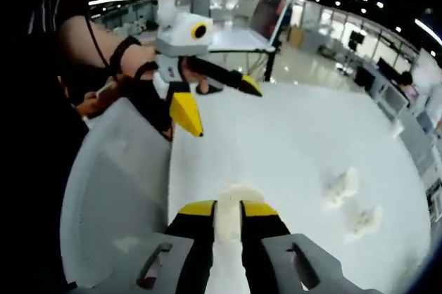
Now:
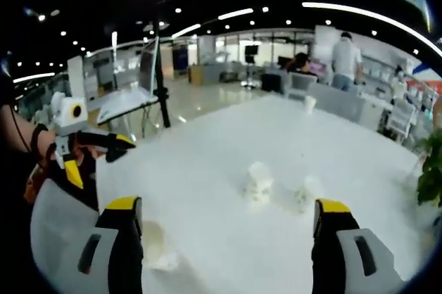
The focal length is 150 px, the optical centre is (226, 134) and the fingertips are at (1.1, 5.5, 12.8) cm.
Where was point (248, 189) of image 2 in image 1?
[334, 189]
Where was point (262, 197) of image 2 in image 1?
[338, 202]
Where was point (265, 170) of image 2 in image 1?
[357, 179]
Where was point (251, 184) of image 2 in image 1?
[341, 187]
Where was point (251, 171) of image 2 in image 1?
[349, 175]
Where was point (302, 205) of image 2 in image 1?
[360, 227]
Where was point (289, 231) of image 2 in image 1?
[338, 245]
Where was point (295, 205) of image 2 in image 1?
[353, 224]
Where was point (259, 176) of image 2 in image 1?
[352, 185]
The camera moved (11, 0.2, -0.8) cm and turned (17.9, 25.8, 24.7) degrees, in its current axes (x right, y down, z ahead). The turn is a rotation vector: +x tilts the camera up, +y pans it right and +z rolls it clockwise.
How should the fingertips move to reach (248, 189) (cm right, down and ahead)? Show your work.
Same point in image 1: (334, 189)
Lens distortion: too large to triangulate
Estimated depth ≈ 29.0 cm
Right of the camera ≈ 4.5 cm
Down from the camera ≈ 11.2 cm
From the fingertips = (right, down, depth) − fingertips = (4.5, 11.2, 29.0) − (1.1, 5.5, 12.8) = (3.4, 5.7, 16.2) cm
Between the fingers? no
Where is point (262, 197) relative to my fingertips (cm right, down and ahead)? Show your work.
Same point in image 1: (338, 202)
Lens distortion: too large to triangulate
Estimated depth ≈ 28.8 cm
Right of the camera ≈ 7.4 cm
Down from the camera ≈ 13.2 cm
From the fingertips = (right, down, depth) − fingertips = (7.4, 13.2, 28.8) − (1.1, 5.5, 12.8) = (6.3, 7.7, 16.0) cm
Between the fingers? no
